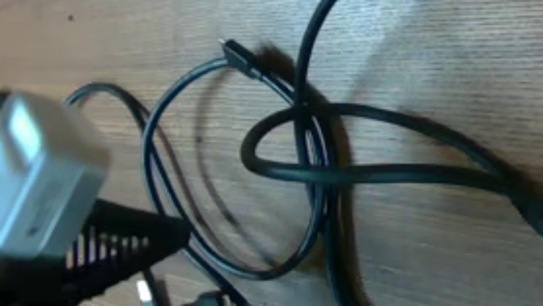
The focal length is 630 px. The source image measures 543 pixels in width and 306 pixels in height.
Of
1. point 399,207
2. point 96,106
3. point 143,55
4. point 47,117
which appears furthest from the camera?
point 96,106

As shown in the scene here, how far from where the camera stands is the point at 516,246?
25.3 cm

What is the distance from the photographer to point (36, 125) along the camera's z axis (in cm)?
19.4

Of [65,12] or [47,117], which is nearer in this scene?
[47,117]

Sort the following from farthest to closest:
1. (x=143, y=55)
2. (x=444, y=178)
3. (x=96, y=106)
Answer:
(x=96, y=106) > (x=143, y=55) > (x=444, y=178)

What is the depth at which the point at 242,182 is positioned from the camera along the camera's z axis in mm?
361

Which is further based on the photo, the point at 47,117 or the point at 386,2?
the point at 386,2

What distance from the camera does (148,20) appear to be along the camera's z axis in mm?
407

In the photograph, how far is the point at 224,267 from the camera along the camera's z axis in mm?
375

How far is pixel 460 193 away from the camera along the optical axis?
0.879ft

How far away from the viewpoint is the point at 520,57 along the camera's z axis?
0.797ft

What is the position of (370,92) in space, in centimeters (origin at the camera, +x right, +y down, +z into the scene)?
(4.7, -2.9, 29.4)

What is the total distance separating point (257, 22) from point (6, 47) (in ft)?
0.951

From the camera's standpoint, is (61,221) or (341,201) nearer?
(61,221)

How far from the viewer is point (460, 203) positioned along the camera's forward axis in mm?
269

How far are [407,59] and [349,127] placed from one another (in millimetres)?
46

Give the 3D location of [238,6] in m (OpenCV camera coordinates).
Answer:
(-0.017, -0.081, 0.350)

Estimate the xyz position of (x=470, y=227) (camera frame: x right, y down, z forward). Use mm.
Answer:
(86, 32, 267)

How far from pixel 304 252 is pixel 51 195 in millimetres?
155

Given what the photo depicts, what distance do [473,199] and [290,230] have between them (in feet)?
0.357

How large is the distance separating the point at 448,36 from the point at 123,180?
259mm

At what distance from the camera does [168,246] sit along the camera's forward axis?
0.308m

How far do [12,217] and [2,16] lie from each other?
396 millimetres
